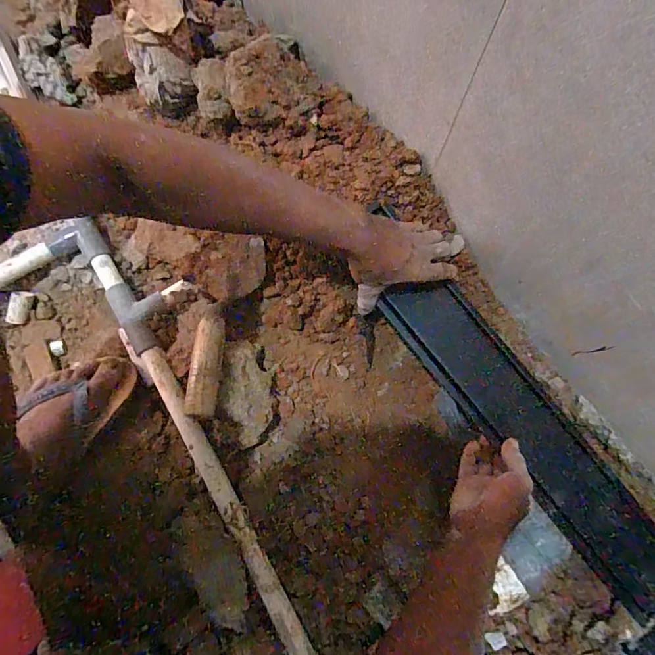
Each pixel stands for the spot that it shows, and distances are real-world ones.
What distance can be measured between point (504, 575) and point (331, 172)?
0.59 metres

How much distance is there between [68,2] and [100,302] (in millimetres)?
448

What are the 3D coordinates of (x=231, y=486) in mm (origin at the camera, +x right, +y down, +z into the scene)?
(-117, 194, 531)

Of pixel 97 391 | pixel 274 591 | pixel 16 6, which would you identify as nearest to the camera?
pixel 274 591

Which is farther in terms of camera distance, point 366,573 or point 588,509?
point 588,509

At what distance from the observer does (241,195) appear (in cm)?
58.3

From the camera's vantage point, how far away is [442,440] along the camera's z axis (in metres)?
0.56

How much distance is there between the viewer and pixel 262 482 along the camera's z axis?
1.768 feet

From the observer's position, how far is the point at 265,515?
1.735ft

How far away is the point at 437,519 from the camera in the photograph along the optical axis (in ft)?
1.76

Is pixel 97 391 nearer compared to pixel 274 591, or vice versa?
pixel 274 591

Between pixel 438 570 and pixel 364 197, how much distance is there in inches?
18.66

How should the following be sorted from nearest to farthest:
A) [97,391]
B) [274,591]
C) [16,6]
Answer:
[274,591], [97,391], [16,6]

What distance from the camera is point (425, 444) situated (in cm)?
56.4

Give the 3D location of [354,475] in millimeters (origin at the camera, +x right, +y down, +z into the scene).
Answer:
(34, 189, 554)

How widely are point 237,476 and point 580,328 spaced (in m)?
0.48

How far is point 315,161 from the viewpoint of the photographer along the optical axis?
583 mm

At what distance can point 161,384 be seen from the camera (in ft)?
1.81

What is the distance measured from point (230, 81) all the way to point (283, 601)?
25.15 inches

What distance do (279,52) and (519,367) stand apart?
53.3 centimetres

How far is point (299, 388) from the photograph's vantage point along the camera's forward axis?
0.56m

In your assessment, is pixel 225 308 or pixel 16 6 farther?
pixel 16 6

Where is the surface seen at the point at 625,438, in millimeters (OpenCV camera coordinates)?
(398, 148, 582)
